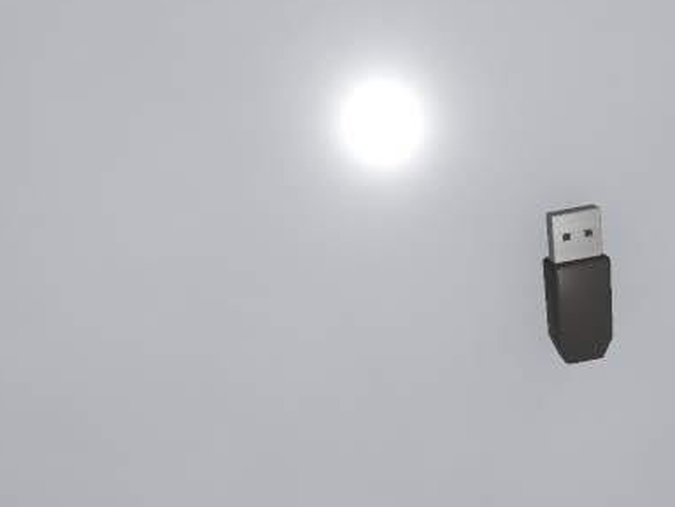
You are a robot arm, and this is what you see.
1. How far off is the plug @ (577, 285) from whoever took this picture?
13.3 centimeters
2. Depth to point (304, 390), please.
15.2 centimeters
3. Judging from the image, how far is point (547, 285) from the plug @ (577, 285)?
0.8 centimeters
4. Say how far point (151, 271) is from point (304, 390).
4.9 centimeters
5. Camera-to-point (547, 285) range?
13.9 centimeters
6. Depth estimate for point (13, 374), please.
15.3 centimeters
7. Camera-to-point (21, 121) range?
13.7 centimeters
8. Find the depth of point (269, 16).
13.0 centimeters
